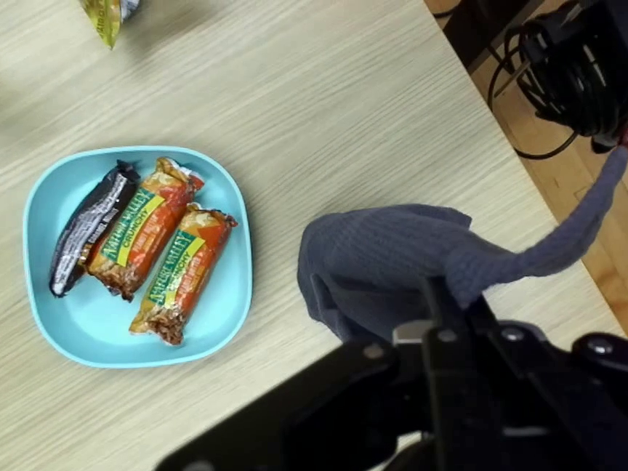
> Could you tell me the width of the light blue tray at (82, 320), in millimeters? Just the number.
186
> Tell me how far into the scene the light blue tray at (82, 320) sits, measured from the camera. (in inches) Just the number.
18.6
